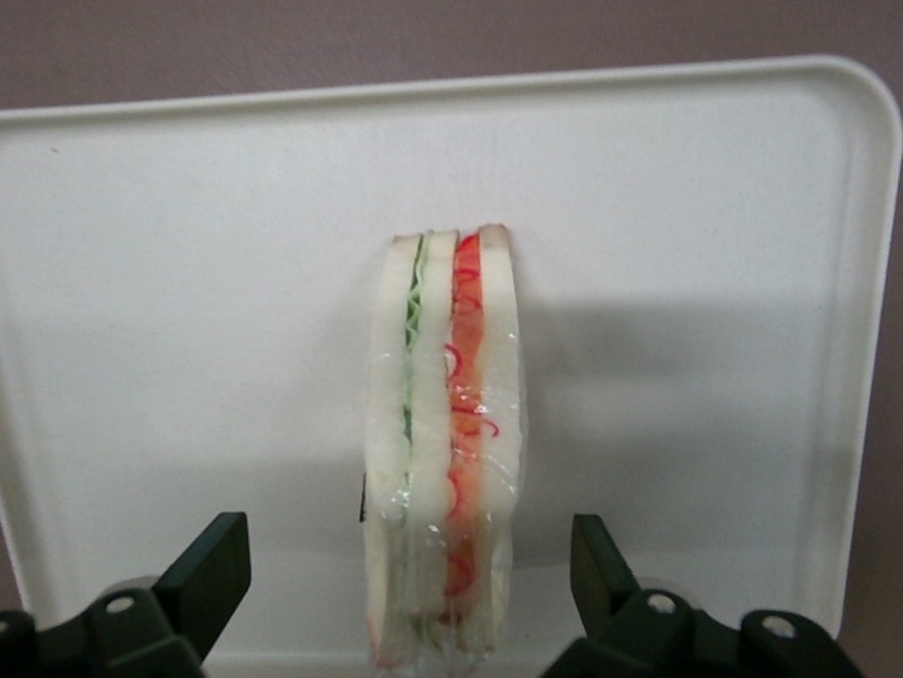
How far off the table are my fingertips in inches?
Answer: 3.2 in
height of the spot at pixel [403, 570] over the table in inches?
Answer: 3.4 in
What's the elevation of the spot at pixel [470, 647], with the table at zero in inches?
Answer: 3.5 in
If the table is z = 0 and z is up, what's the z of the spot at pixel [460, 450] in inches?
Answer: 3.1 in
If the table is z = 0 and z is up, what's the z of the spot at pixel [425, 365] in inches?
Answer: 2.5 in
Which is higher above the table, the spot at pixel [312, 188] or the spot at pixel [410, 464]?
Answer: The spot at pixel [410, 464]
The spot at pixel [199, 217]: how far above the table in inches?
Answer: 0.0 in
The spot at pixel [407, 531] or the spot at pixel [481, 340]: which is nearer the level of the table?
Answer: The spot at pixel [481, 340]
